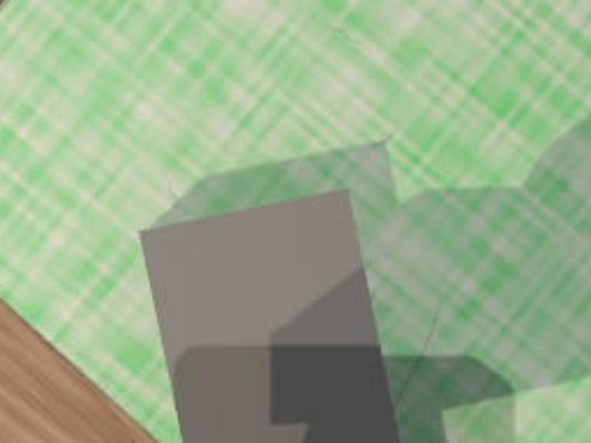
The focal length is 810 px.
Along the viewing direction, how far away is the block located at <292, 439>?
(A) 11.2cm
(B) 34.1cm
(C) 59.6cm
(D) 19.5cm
D
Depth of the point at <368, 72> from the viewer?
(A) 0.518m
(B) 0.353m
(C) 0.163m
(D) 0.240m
D
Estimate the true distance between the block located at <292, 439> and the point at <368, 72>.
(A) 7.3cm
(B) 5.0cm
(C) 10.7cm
C
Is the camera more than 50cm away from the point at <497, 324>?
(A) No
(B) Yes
A
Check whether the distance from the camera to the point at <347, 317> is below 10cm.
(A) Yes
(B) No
B
